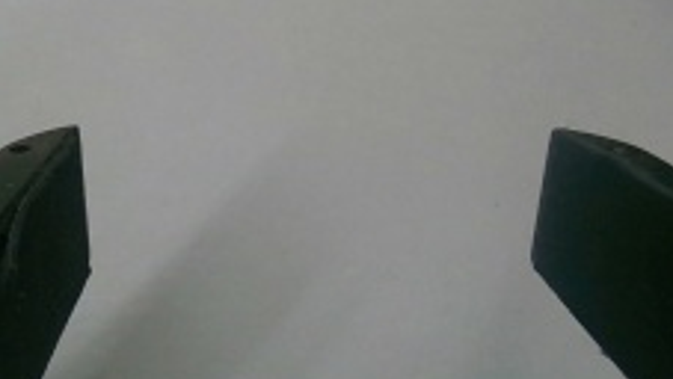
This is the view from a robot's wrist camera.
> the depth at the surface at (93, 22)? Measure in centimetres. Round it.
17
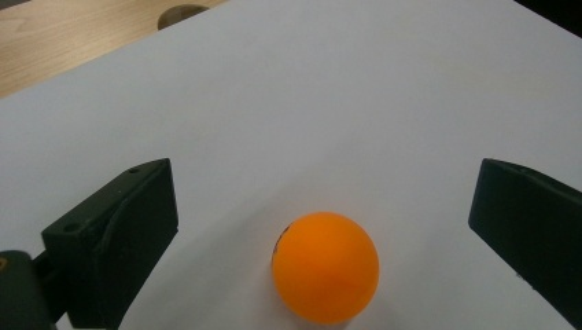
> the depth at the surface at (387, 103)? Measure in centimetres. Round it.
19
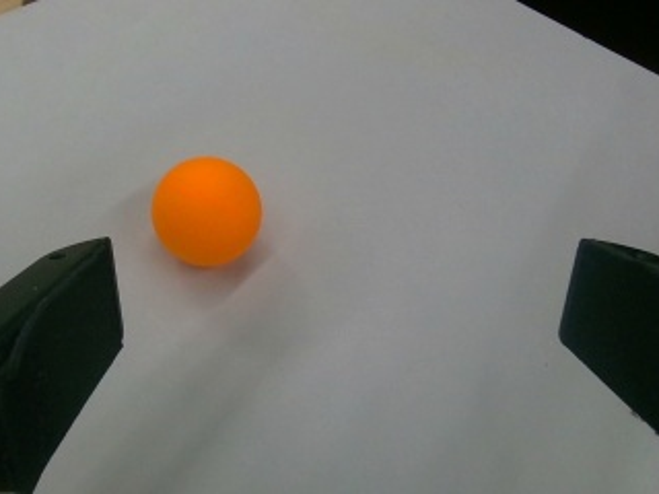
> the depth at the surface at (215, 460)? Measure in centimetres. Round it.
14
